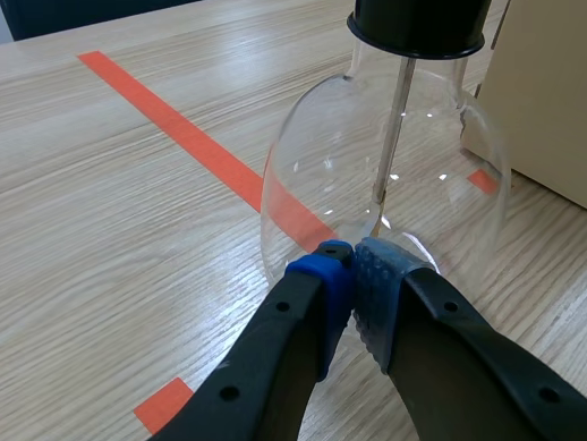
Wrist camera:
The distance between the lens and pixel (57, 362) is 18.0 centimetres.
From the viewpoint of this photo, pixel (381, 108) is 13.3 centimetres away.
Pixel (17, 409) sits 16.6 centimetres from the camera.
